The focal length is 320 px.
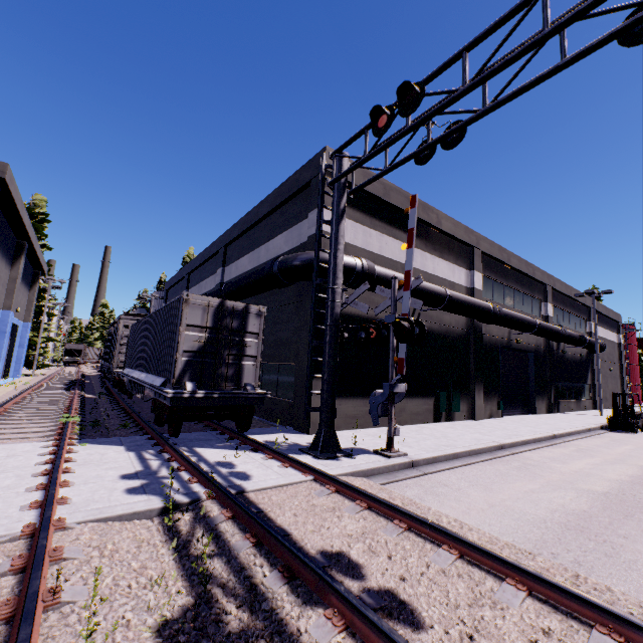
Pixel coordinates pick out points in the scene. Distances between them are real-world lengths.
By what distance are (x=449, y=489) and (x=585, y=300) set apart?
3304cm

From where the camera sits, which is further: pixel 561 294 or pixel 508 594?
pixel 561 294

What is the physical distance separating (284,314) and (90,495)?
375 inches

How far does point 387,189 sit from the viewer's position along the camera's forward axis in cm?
1460

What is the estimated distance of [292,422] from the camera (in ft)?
40.4

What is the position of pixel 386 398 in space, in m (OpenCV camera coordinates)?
(1.80, 2.13, 8.93)

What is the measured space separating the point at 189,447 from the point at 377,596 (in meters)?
6.55

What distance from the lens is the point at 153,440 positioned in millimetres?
9023

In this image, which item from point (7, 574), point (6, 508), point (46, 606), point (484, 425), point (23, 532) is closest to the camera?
point (46, 606)

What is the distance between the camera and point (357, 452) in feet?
29.7

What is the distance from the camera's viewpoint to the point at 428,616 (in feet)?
10.5

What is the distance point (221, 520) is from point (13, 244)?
27066 mm

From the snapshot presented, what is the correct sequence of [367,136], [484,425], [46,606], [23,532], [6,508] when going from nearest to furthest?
[46,606], [23,532], [6,508], [367,136], [484,425]

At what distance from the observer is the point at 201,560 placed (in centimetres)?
389

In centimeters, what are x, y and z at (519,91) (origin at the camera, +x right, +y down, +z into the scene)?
(380, -439, 615)

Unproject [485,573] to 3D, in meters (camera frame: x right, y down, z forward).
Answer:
(2.02, 3.09, 3.95)

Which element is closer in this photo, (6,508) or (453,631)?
(453,631)

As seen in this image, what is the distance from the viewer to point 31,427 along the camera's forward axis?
984cm

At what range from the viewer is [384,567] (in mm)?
3945

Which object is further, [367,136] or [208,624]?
[367,136]

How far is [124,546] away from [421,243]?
1591cm

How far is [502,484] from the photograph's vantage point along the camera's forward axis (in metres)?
7.86

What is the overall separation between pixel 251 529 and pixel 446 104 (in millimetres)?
8366
